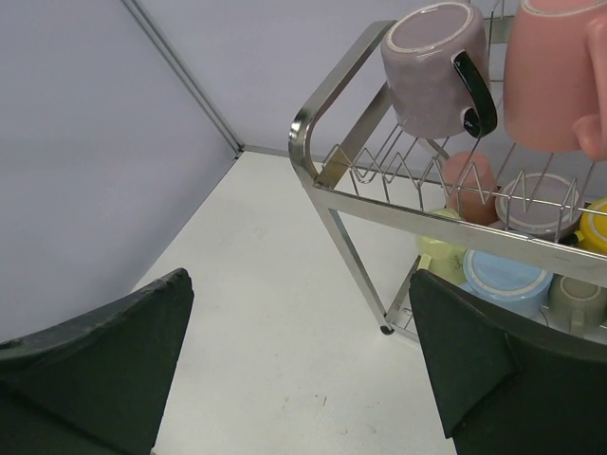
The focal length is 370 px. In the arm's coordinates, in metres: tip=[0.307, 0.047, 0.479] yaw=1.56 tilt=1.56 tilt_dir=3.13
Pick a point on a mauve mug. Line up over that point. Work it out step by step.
Mauve mug: at (434, 57)
Where the gripper would land: (447, 448)
Gap right in the picture: about 0.091 m (as if seen from straight overhead; perspective puts the point's pixel left of the landing spot)
Gap up in the picture: about 0.206 m
Picture right, in the arm's axes = (cos(yaw), sin(yaw)) = (cos(1.56), sin(1.56)) = (0.011, 1.000)
Picture up, in the arm's axes = (-sin(yaw), cos(yaw)) = (-1.000, 0.011)
Move = gap right * picture right + gap up * picture up = 0.091 * (0.011, 1.000) + 0.206 * (-1.000, 0.011) = (-0.205, 0.093) m
Target = tip + move = (0.307, 0.047) + (-0.205, 0.093) = (0.102, 0.140) m
Distance to move = sqrt((-0.205)^2 + 0.093^2) = 0.225 m
Lined up before moving (within 0.02 m)? 0.225 >= 0.02, so no
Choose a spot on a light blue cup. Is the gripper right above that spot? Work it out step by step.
Light blue cup: at (517, 286)
Where the gripper would land: (447, 448)
Gap right in the picture: about 0.131 m
Gap up in the picture: about 0.144 m
Picture right, in the arm's axes = (cos(yaw), sin(yaw)) = (cos(1.56), sin(1.56)) = (0.011, 1.000)
Picture up, in the arm's axes = (-sin(yaw), cos(yaw)) = (-1.000, 0.011)
Move = gap right * picture right + gap up * picture up = 0.131 * (0.011, 1.000) + 0.144 * (-1.000, 0.011) = (-0.143, 0.133) m
Target = tip + move = (0.307, 0.047) + (-0.143, 0.133) = (0.164, 0.180) m
Distance to move = sqrt((-0.143)^2 + 0.133^2) = 0.195 m
Lined up (within 0.02 m)? 0.195 >= 0.02, so no
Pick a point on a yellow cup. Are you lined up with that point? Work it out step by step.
Yellow cup: at (441, 256)
Where the gripper would land: (447, 448)
Gap right in the picture: about 0.057 m
Gap up in the picture: about 0.210 m
Picture right, in the arm's axes = (cos(yaw), sin(yaw)) = (cos(1.56), sin(1.56)) = (0.011, 1.000)
Picture up, in the arm's axes = (-sin(yaw), cos(yaw)) = (-1.000, 0.011)
Move = gap right * picture right + gap up * picture up = 0.057 * (0.011, 1.000) + 0.210 * (-1.000, 0.011) = (-0.209, 0.059) m
Target = tip + move = (0.307, 0.047) + (-0.209, 0.059) = (0.098, 0.106) m
Distance to move = sqrt((-0.209)^2 + 0.059^2) = 0.217 m
Lined up (within 0.02 m)? 0.217 >= 0.02, so no
